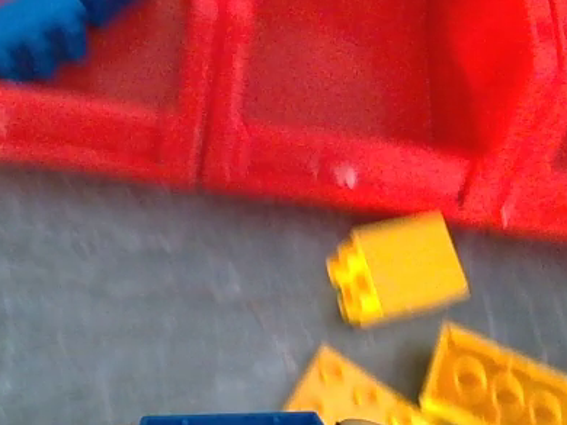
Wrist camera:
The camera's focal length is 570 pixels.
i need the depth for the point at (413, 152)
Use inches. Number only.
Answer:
9
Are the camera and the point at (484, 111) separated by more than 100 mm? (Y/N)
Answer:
Y
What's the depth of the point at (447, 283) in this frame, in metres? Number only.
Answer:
0.22
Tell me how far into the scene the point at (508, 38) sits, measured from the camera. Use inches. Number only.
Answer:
9
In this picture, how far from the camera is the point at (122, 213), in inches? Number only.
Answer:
9
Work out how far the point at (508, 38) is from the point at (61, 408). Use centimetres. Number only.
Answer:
22
